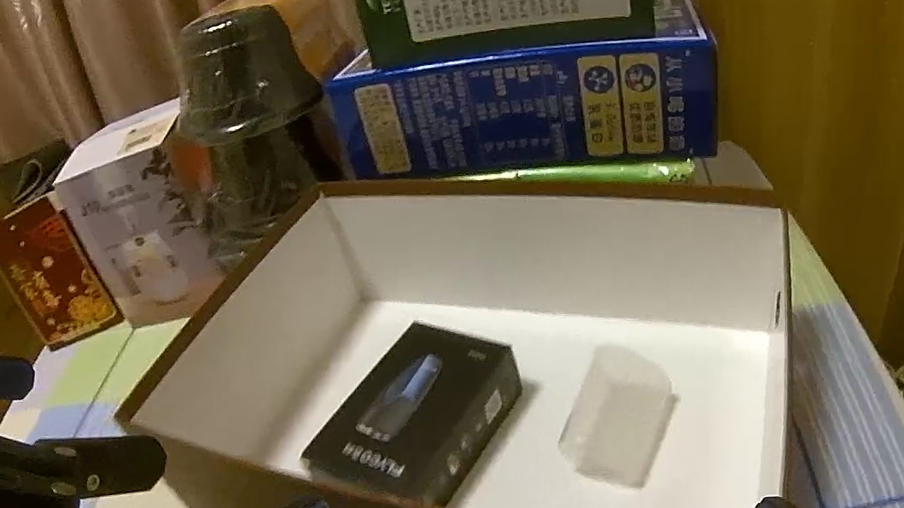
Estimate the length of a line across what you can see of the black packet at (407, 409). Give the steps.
Actual size ≈ 8.8 cm
Opposite edges: (364, 379), (477, 458)
Size in the image = √((477 − 364)² + (458 − 379)²) = 138 px
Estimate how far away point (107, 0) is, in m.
1.09
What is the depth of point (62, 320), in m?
0.53
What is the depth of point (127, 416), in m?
0.30
